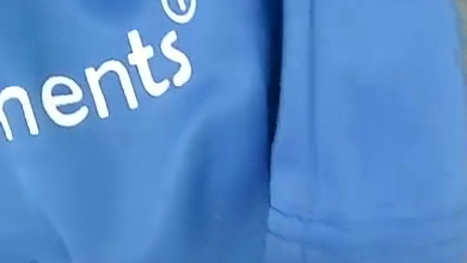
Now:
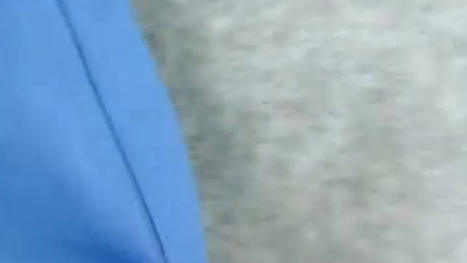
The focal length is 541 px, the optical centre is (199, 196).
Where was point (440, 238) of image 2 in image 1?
out of view
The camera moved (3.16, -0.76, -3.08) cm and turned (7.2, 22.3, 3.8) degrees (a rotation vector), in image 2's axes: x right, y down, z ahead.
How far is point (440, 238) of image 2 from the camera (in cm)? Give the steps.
In image 1: out of view, so can't triangulate
Depth ≈ 28.8 cm
